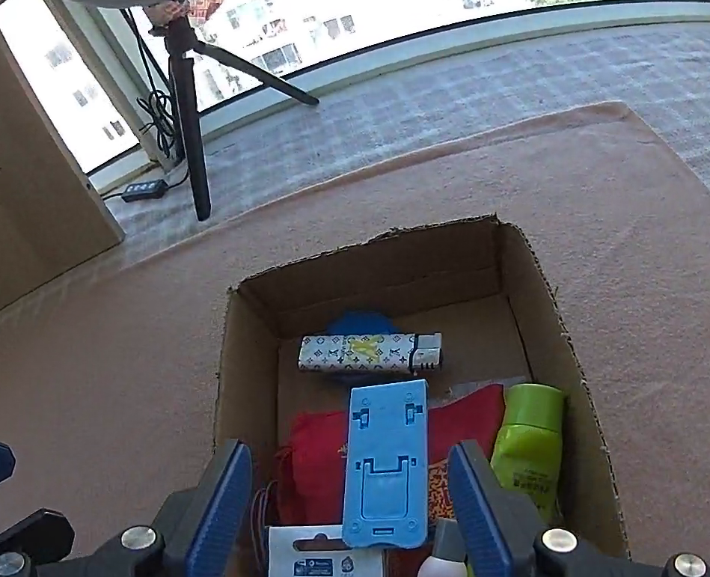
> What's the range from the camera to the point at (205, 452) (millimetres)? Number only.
282
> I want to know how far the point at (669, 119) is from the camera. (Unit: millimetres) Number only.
355
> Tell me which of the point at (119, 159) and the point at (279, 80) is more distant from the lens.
point at (119, 159)
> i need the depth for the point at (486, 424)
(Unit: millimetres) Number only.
206
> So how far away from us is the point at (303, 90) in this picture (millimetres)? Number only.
520
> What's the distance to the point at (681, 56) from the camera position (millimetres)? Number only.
418
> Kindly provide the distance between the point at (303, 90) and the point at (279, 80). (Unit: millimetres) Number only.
56
